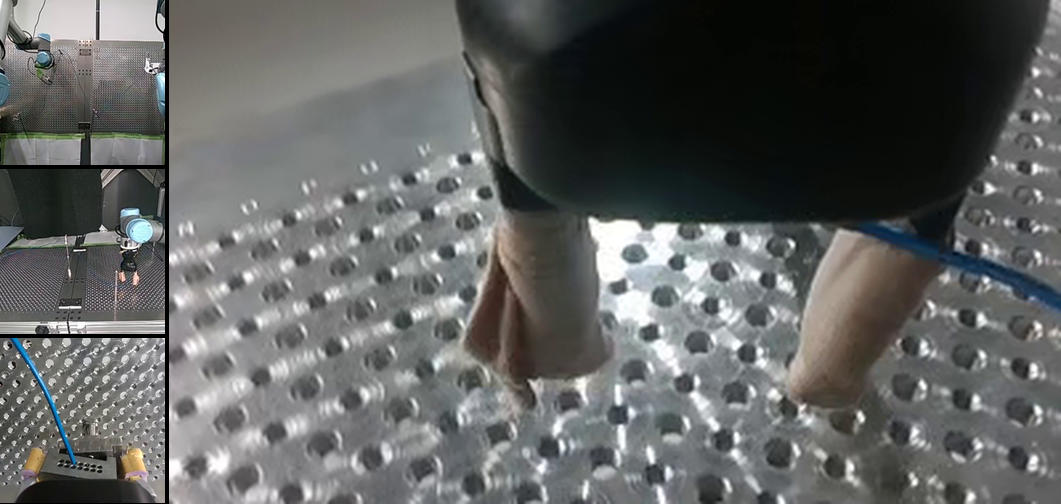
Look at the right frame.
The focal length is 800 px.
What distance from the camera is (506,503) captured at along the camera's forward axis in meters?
0.193

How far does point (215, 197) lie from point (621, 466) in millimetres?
170

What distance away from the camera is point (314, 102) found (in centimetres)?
31.3

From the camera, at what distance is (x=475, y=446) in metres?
0.205

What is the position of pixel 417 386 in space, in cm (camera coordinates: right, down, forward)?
(-5.3, 3.6, 21.9)

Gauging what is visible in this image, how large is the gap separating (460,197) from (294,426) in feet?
0.298

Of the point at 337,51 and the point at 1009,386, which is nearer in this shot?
the point at 1009,386

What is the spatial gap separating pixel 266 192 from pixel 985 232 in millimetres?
232

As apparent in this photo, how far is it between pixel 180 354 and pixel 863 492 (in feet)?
0.616

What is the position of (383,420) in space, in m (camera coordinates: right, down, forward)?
(-0.060, 0.044, 0.212)

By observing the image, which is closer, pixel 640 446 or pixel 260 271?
pixel 640 446

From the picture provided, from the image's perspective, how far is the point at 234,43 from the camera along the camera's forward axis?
351mm

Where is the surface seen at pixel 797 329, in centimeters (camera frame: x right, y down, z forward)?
(5.1, 2.2, 22.3)

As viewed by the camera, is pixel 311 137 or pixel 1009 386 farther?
pixel 311 137

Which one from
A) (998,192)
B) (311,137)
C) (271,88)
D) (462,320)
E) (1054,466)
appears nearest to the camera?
(1054,466)

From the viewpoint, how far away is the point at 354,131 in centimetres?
29.8

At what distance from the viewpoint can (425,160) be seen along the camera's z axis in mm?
284

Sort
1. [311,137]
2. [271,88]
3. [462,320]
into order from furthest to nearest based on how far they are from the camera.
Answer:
1. [271,88]
2. [311,137]
3. [462,320]

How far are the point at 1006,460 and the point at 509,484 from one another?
121mm

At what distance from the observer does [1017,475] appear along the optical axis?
0.612 ft

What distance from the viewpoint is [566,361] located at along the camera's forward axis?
154 mm

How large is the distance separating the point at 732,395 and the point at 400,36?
22.3 cm

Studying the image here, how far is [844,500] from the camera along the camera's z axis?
0.611 feet
